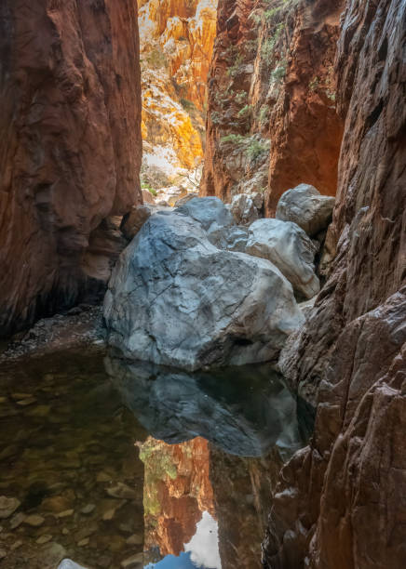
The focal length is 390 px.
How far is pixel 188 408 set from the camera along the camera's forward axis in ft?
12.8

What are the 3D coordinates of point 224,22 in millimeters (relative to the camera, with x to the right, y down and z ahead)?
(843, -10095, 14977)

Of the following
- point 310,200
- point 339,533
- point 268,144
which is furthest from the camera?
point 268,144

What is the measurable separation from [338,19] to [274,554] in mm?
9064

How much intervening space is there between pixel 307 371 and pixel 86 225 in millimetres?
4022

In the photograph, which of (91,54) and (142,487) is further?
(91,54)

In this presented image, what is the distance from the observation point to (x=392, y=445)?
1029 mm

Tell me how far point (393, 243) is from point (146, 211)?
6246mm

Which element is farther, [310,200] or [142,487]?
[310,200]

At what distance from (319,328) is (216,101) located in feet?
43.4

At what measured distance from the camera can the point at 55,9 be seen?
461cm

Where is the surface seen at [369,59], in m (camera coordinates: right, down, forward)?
(1.43, -1.93, 3.34)

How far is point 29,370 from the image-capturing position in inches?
178

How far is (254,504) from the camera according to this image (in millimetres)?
2377

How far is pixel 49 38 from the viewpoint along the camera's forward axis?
15.0ft

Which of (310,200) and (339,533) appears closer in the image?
(339,533)

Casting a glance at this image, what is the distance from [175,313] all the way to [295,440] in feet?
8.44

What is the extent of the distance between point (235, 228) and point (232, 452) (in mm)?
5532

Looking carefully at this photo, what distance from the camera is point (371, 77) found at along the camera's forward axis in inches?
124

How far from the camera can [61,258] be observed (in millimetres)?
6262

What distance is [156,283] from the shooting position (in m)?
5.81

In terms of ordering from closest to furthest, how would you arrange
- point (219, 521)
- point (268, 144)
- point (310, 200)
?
point (219, 521), point (310, 200), point (268, 144)

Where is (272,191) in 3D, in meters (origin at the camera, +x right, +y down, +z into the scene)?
(1.78, -2.40, 9.95)
